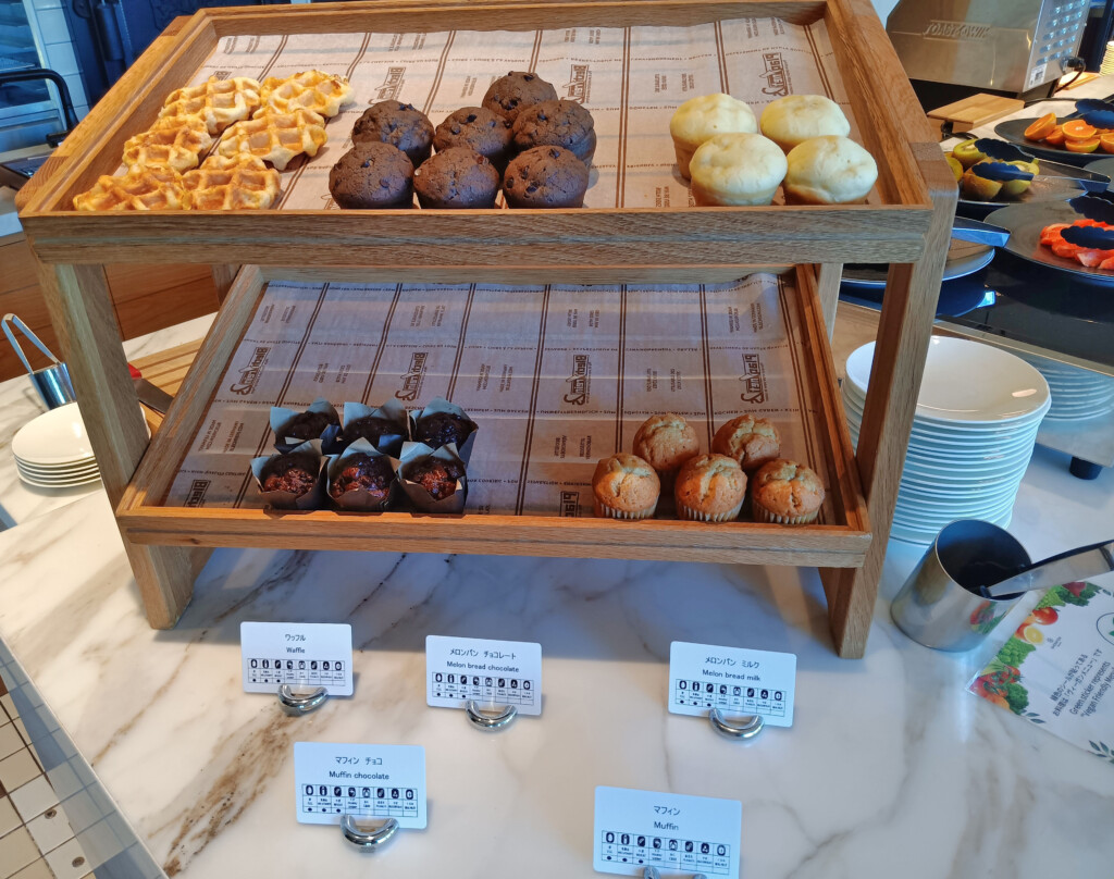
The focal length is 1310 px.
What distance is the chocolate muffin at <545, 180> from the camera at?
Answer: 92.0 cm
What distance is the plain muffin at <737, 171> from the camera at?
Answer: 89.6 cm
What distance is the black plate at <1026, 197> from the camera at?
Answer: 168.5 cm
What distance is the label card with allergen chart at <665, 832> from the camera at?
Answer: 90.0 cm
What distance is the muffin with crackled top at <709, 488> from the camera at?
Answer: 97.4 cm
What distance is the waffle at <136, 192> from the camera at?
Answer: 95.1 cm
